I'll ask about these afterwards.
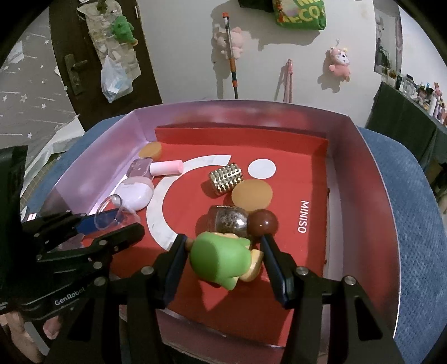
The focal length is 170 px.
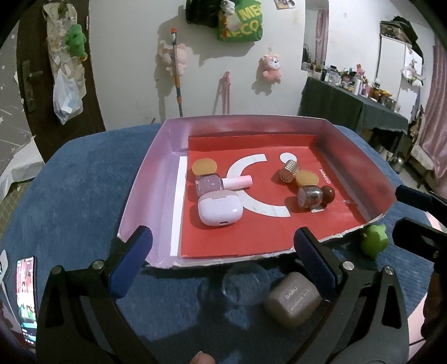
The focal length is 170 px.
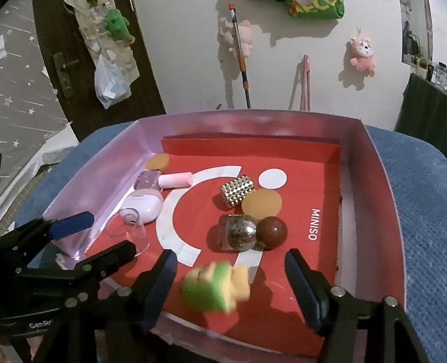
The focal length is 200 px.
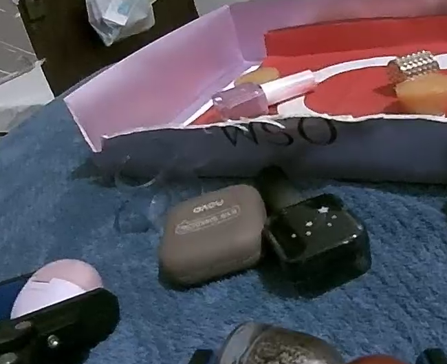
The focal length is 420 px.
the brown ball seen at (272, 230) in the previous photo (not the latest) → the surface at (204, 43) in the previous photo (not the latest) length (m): 1.350
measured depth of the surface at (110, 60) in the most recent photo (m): 1.217
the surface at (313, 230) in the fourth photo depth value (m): 0.154
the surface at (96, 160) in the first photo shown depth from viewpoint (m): 0.195
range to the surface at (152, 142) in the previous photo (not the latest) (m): 0.314
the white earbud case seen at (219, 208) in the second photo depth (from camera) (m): 0.189
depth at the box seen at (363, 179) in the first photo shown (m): 0.108
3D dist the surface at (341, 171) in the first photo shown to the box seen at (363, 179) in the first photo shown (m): 0.053
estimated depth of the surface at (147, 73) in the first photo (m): 1.013
